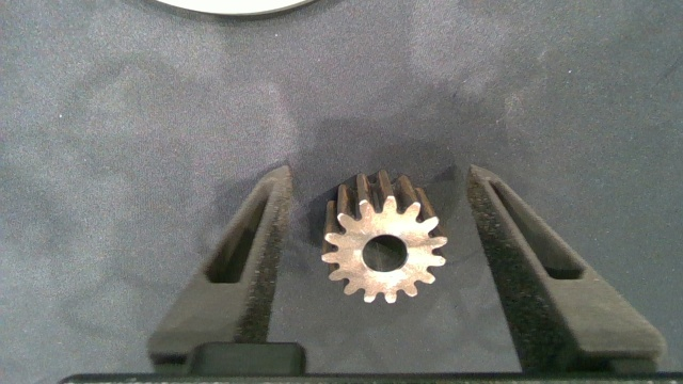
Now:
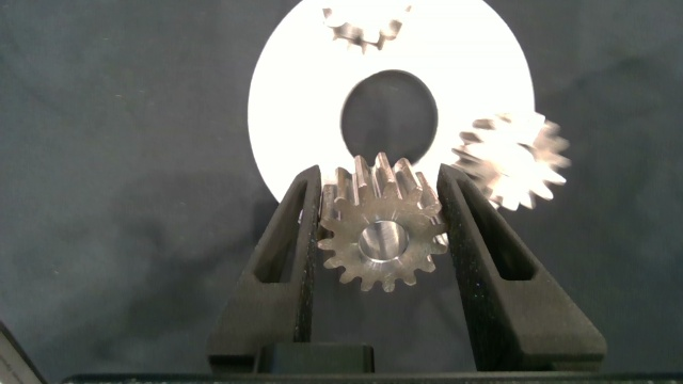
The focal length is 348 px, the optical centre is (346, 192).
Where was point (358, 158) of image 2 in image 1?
moved
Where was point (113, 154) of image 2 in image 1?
out of view
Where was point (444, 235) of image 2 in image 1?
on the gripper
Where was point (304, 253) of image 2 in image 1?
on the gripper
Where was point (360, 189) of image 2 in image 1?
moved
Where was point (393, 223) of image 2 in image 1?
moved
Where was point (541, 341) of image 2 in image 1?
on the gripper
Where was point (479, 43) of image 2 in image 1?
out of view
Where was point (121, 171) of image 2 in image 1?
out of view
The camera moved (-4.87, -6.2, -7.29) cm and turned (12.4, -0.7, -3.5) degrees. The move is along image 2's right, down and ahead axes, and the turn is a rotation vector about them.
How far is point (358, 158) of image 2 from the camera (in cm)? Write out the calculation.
In image 1: it moved, so can't triangulate
Depth by eye ≈ 12.6 cm
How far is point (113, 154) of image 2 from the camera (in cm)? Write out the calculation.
In image 1: out of view, so can't triangulate
Depth by eye ≈ 18.7 cm
